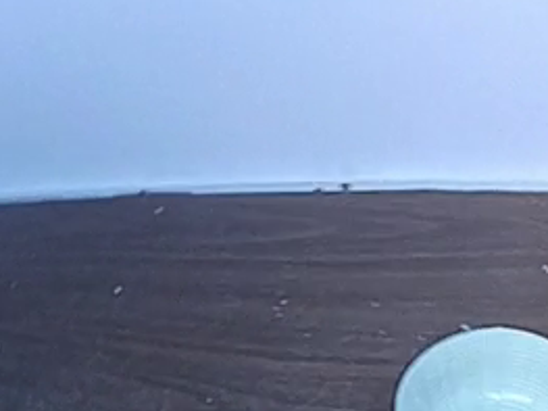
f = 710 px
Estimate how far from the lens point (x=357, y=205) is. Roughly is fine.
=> Roughly 24 inches.
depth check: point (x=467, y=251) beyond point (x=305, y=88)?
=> No.
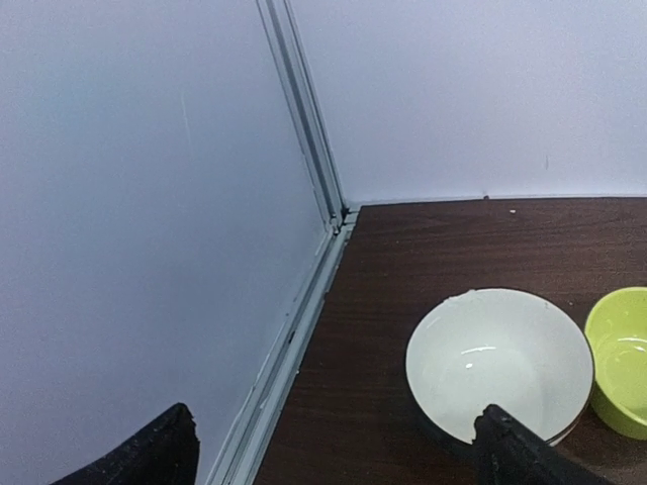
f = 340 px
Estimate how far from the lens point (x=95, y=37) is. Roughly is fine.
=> Roughly 6 inches.
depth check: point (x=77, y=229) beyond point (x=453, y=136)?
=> No.
